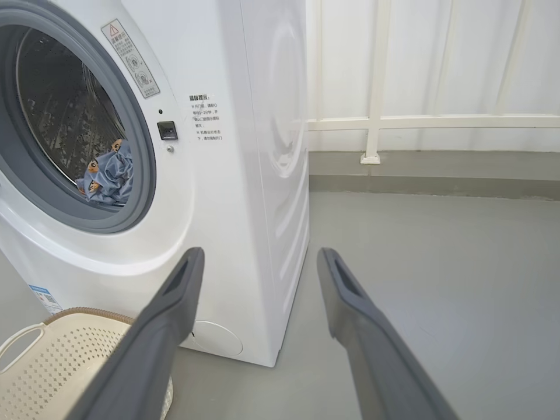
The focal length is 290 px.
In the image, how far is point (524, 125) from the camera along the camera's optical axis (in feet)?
3.143

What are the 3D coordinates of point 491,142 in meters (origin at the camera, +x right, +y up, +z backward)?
(0.769, 0.247, -1.091)

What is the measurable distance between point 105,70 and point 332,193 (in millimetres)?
869

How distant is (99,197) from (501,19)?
116.9 cm

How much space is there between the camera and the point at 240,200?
0.328 m

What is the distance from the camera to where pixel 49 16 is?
27.0cm

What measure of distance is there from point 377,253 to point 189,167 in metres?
0.600

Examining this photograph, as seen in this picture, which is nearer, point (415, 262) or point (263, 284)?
point (263, 284)

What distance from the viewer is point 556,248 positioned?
0.743 meters

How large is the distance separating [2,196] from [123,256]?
25.4 centimetres

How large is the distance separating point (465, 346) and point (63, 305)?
2.707 ft

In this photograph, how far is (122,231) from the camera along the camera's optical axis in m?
0.441

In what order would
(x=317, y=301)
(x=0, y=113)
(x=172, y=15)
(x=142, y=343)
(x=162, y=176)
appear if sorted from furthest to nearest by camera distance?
(x=317, y=301) → (x=0, y=113) → (x=162, y=176) → (x=172, y=15) → (x=142, y=343)

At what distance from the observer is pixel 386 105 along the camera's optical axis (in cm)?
103.8

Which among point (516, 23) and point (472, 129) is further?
point (472, 129)

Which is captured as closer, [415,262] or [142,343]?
[142,343]

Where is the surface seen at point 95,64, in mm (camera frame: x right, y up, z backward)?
(-202, 161, -291)

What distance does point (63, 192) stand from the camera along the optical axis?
1.587ft

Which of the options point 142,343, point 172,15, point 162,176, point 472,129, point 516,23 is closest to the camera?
point 142,343

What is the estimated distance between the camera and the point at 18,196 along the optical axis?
0.451 meters

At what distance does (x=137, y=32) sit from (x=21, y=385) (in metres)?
0.598

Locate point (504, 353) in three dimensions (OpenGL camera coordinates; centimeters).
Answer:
(40.0, -25.6, -52.8)

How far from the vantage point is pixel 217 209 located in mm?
343
